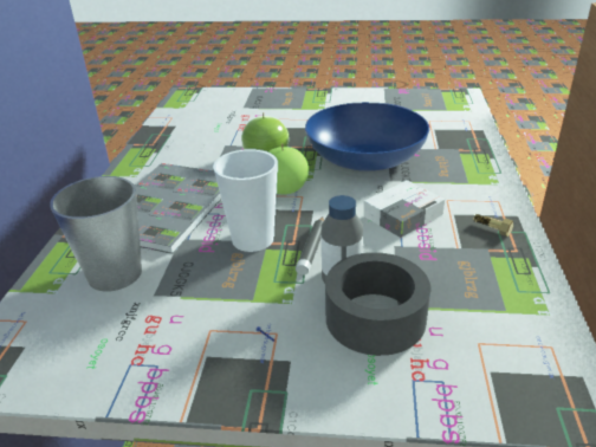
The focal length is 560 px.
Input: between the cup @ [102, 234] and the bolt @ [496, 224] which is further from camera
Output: the bolt
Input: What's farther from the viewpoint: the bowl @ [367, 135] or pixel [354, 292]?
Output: the bowl @ [367, 135]
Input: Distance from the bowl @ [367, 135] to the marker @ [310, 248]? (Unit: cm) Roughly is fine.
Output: approximately 34 centimetres
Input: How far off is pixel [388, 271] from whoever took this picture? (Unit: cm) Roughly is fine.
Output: approximately 61 centimetres
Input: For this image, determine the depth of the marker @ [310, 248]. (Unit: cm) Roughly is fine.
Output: approximately 69 centimetres
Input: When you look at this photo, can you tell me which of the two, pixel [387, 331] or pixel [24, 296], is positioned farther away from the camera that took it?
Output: pixel [24, 296]
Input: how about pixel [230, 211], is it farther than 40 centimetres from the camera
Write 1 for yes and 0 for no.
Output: 1
